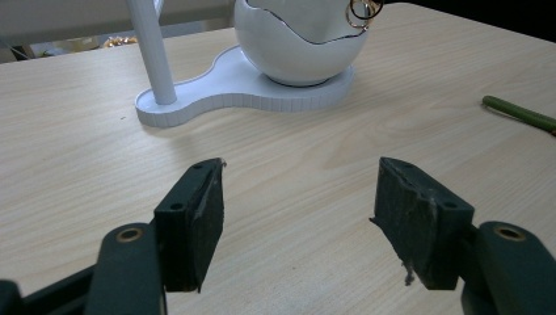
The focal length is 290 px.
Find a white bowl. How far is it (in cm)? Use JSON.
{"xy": [299, 40], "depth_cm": 24.1}
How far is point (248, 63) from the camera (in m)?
0.34
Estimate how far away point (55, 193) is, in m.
0.20
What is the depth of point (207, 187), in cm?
8.6
